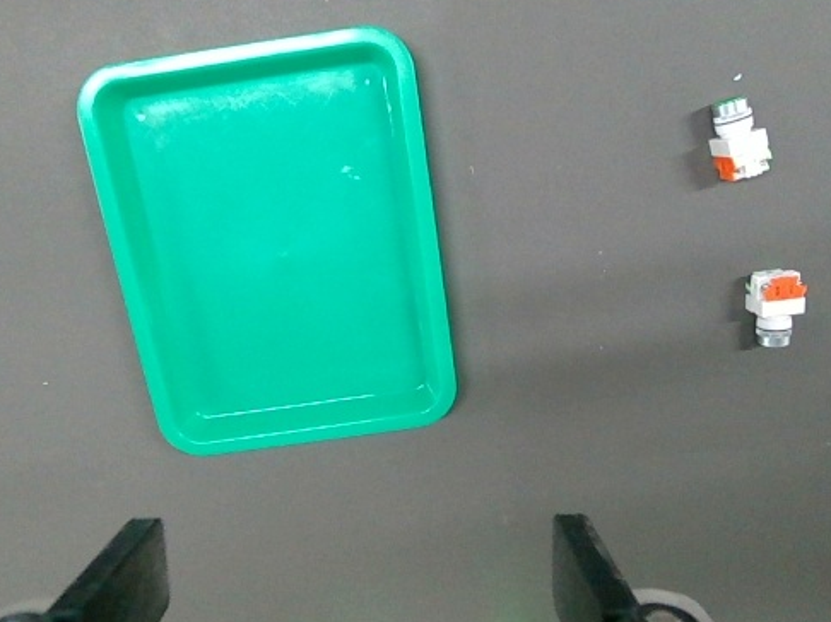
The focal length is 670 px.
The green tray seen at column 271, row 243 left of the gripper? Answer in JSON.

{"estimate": true}

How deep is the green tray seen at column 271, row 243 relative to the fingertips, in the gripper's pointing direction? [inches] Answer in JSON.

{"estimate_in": 16.1}

